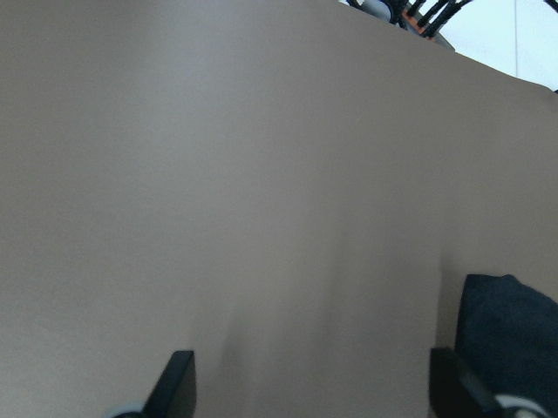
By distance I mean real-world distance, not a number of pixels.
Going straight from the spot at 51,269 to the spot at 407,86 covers 10.6 inches.
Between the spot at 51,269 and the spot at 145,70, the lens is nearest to the spot at 51,269.
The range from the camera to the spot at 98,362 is 7.2 inches.
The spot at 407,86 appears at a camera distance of 12.3 inches.
